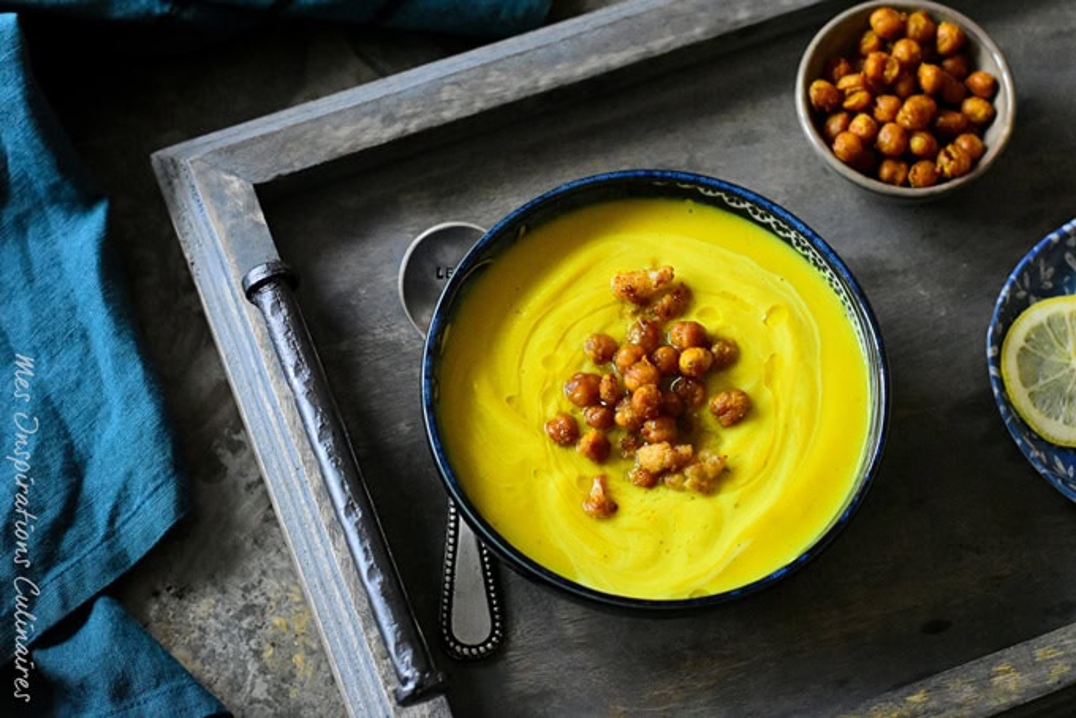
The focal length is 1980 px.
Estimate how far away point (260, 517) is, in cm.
74.6
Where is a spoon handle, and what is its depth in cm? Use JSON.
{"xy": [469, 595], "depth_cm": 68.0}
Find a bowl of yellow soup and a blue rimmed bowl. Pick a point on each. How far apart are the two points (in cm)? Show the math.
Bowl of yellow soup: pixel (679, 443), depth ≈ 65.3 cm
Blue rimmed bowl: pixel (679, 192), depth ≈ 67.6 cm
Offset across the image ≈ 8.5 cm
Depth offset = 67.6 − 65.3 = 2.3 cm
Distance = √(offset across the image² + depth offset²) = √(8.5² + 2.3²) = 8.8 cm
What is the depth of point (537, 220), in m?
0.67
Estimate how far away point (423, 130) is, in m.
0.72
